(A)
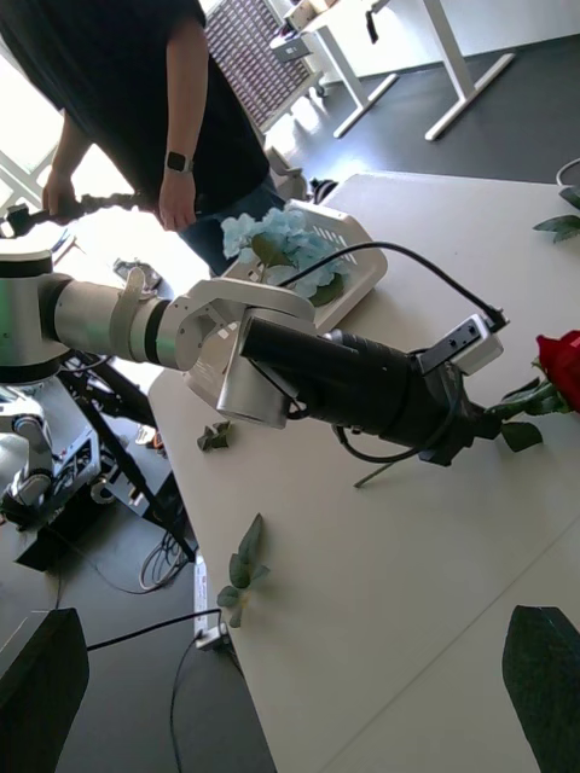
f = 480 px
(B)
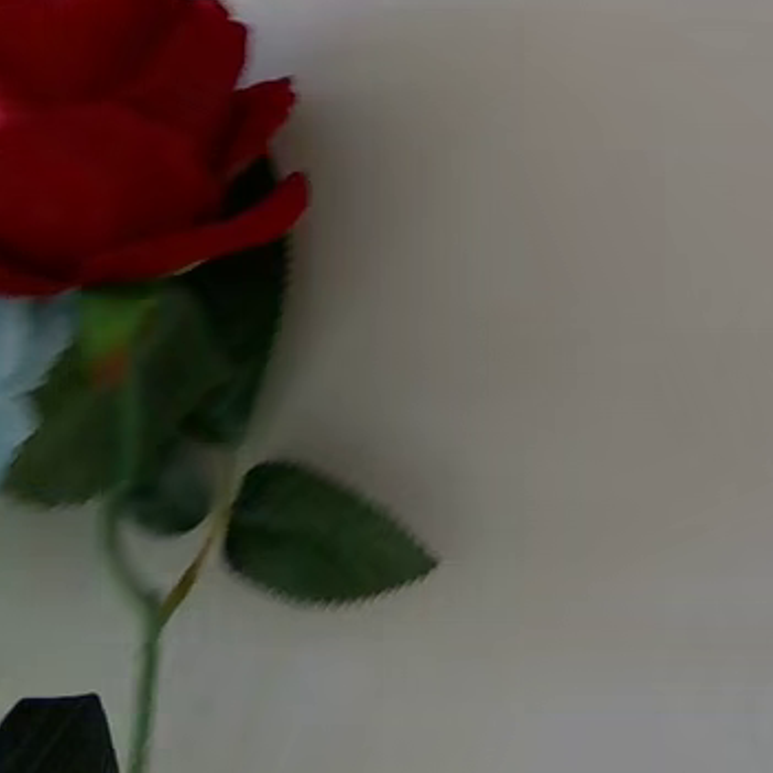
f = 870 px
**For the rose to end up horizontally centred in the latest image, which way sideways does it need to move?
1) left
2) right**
2

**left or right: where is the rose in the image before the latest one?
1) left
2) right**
2

